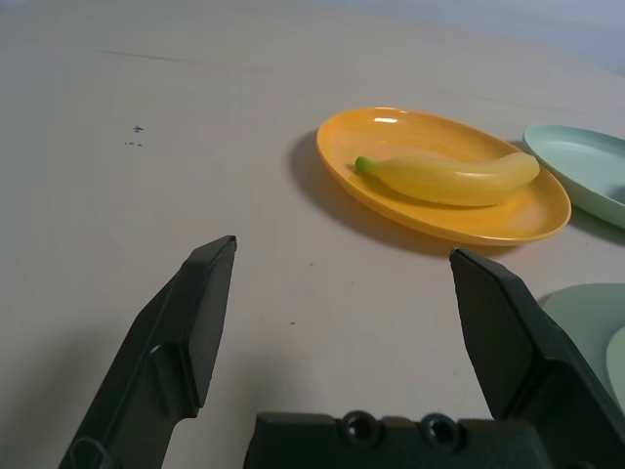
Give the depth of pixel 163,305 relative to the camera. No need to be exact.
3 inches
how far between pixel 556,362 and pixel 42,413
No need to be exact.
6 inches
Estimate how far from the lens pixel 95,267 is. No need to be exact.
7 inches
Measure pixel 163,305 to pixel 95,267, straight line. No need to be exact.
5 inches
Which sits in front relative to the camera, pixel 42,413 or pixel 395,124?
pixel 42,413
